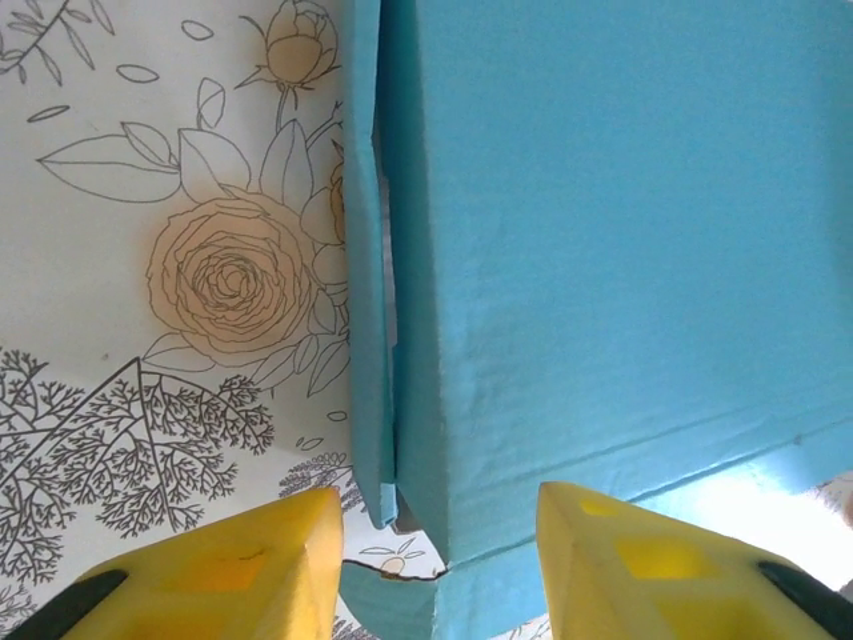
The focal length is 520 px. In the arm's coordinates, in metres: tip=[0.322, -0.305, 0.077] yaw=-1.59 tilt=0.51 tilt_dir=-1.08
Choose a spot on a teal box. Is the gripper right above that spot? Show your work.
Teal box: at (620, 174)
Spot straight below the gripper: (347, 404)
Offset right in the picture ≈ 0.063 m
Offset up in the picture ≈ 0.061 m
Picture right, in the arm's axes = (cos(yaw), sin(yaw)) = (cos(-1.59), sin(-1.59)) = (-0.019, -1.000)
Picture up, in the arm's axes = (-sin(yaw), cos(yaw)) = (1.000, -0.019)
Move = offset right × picture right + offset up × picture up = 0.063 × (-0.019, -1.000) + 0.061 × (1.000, -0.019) = (0.060, -0.064) m
New position = tip + move = (0.322, -0.305) + (0.060, -0.064) = (0.382, -0.369) m
Distance to move = √(0.060² + (-0.064)²) = 0.088 m
Lined up (within 0.02 m)? 0.088 ≥ 0.02, so no
